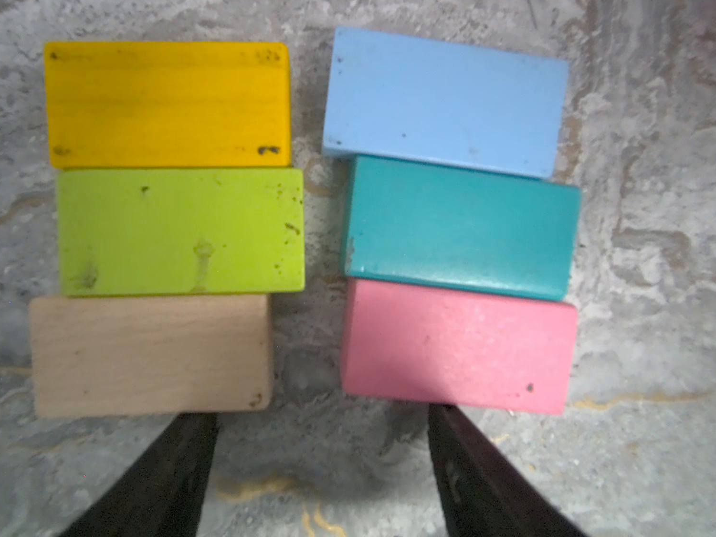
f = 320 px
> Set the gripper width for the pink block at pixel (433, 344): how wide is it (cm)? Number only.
2.8
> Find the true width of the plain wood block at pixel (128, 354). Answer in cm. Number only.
2.9
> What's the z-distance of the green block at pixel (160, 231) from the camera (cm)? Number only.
8.0
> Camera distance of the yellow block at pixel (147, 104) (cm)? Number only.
7.9
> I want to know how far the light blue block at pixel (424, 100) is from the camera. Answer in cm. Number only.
8.0
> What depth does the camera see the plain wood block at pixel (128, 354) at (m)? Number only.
0.082
